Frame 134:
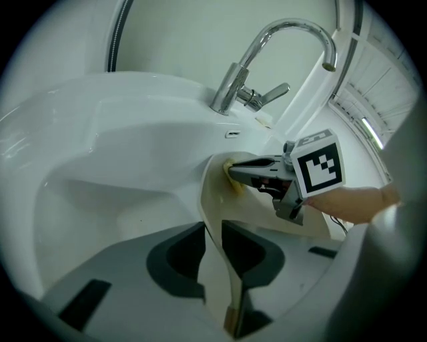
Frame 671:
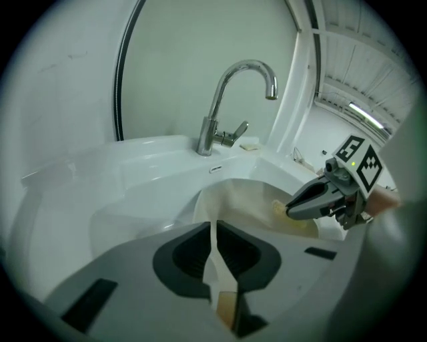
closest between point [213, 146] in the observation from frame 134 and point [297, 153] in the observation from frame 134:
Point [297, 153] in the observation from frame 134
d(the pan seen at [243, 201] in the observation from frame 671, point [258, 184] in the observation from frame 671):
3.1 in
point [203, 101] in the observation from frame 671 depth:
16.0 in
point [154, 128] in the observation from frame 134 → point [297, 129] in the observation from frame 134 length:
93.2 in
